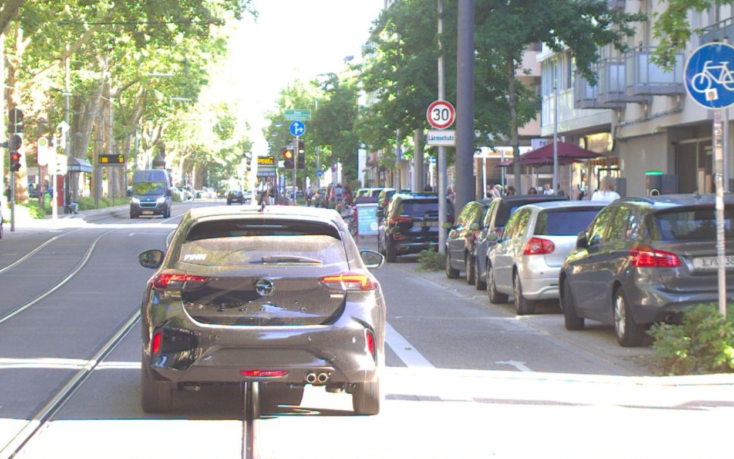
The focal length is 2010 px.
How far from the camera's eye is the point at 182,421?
44.3 feet

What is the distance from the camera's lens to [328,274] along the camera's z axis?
13.2 metres

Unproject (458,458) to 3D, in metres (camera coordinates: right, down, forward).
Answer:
(0.53, 1.33, 11.83)

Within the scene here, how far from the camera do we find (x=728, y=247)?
20619 millimetres

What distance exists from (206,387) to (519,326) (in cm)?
1190

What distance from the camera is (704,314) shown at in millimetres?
19220

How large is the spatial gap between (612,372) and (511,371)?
915 millimetres

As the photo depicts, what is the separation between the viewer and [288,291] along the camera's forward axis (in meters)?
13.2

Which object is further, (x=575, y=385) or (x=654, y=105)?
(x=654, y=105)

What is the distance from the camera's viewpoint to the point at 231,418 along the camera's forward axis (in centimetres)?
1374

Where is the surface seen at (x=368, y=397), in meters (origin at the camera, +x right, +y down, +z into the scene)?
(0.01, 1.13, 13.62)

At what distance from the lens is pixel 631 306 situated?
2165 cm

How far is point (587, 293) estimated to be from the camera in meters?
23.7

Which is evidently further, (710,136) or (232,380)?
(710,136)

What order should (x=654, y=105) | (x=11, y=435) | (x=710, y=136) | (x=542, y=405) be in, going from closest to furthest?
(x=11, y=435), (x=542, y=405), (x=710, y=136), (x=654, y=105)

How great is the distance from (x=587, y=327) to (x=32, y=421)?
1140 centimetres

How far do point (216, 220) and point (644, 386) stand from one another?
4.86 metres

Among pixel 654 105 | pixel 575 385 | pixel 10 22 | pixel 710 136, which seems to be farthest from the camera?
pixel 10 22

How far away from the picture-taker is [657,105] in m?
54.7

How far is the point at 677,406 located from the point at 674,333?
3.67m

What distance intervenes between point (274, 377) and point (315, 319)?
0.47 meters

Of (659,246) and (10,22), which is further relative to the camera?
(10,22)

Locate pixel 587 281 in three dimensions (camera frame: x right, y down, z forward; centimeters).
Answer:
(259, 60, 2376)
